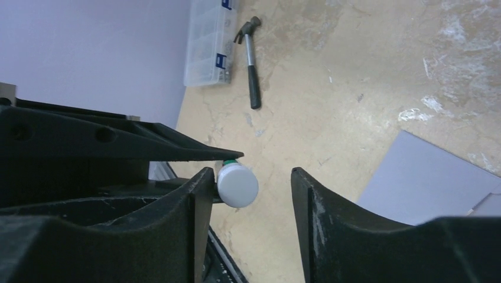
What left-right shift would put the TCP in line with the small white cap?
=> Left 0.7cm
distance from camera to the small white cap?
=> ~12.5cm
